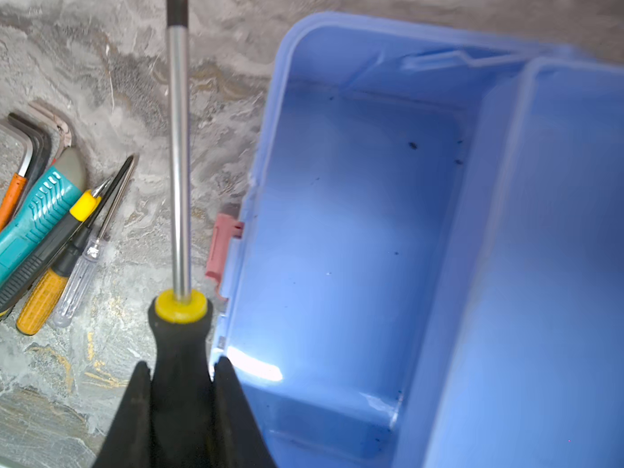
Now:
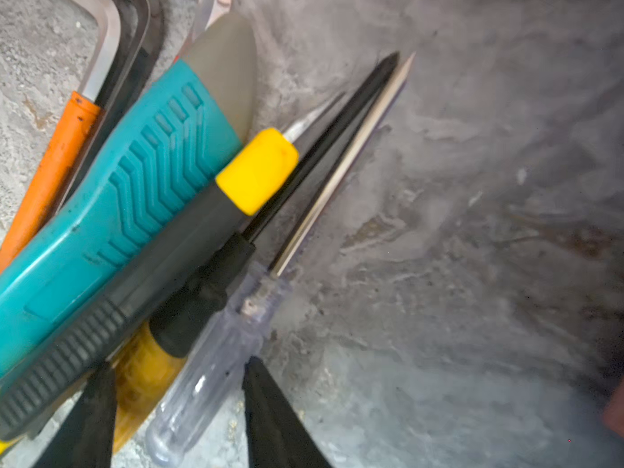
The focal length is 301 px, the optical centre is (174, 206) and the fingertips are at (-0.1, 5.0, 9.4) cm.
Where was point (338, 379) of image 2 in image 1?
[130, 279]
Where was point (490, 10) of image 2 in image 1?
[157, 138]
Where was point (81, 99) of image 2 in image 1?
[18, 176]
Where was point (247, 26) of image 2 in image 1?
[80, 146]
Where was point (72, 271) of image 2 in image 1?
[16, 244]
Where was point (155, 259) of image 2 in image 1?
[50, 238]
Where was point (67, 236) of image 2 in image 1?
[13, 229]
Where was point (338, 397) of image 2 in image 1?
[131, 287]
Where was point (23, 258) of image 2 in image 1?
out of view
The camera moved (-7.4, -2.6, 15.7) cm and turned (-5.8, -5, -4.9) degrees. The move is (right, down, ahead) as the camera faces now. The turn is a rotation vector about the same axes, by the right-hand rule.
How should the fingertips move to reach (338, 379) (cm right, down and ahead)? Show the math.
Same point in image 1: (130, 279)
Lens distortion: small
Corrected for the turn = (130, 279) rotated by (5.8, 5, 4.9) degrees = (153, 244)
Shift in x = 153 - 338 = -185 px
Pixels from centre = 153 - 174 = -21 px
Depth = (focal length * move right - pixels from centre * move ahead) / shift = (301 * (-7.4) - (-21) * 15.7) / (-185) = (-2227.4 - (-329.7)) / (-185) = -1897.7 / (-185) = 10.3 cm
Right of the camera ≈ 5.7 cm
Down from the camera ≈ 5.6 cm
Offset = (right, down, depth) - fingertips = (5.7, 5.6, 10.3) - (-0.1, 5.0, 9.4) = (5.8, 0.6, 0.9) cm
If I closed now, would that point be between the fingertips? no
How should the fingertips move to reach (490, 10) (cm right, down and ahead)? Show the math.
Same point in image 1: (157, 138)
Lens distortion: small
Corrected for the turn = (157, 138) rotated by (5.8, 5, 4.9) degrees = (191, 105)
Shift in x = 191 - 490 = -299 px
Pixels from centre = 191 - 174 = 17 px
Depth = (focal length * move right - pixels from centre * move ahead) / shift = (301 * (-7.4) - 17 * 15.7) / (-299) = (-2227.4 - 266.9) / (-299) = -2494.3 / (-299) = 8.3 cm
Right of the camera ≈ 8.7 cm
Down from the camera ≈ -5.1 cm
Offset = (right, down, depth) - fingertips = (8.7, -5.1, 8.3) - (-0.1, 5.0, 9.4) = (8.8, -10.1, -1.1) cm
If I closed now, would that point be between the fingertips? no
